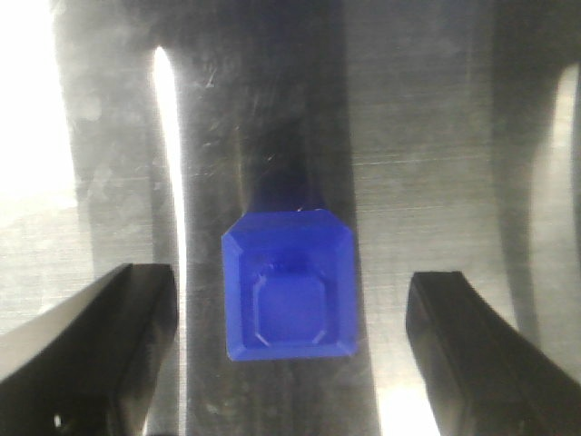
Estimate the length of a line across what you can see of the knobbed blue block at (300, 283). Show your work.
Physical span ≈ 4.3 cm
Edges: (225, 287), (355, 281)
Span in the image = √((355 - 225)² + (287 - 281)²) = 130 px
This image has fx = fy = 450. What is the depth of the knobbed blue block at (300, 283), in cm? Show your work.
Depth = focal length × physical span / span in the image = 450 × 4.3 / 130 = 14.9 cm
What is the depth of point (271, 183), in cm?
21.6
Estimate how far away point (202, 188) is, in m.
0.216
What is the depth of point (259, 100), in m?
0.214
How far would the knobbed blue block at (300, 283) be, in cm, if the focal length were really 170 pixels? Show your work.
Depth = focal length × physical span / span in the image = 170 × 4.3 / 130 = 5.6 cm
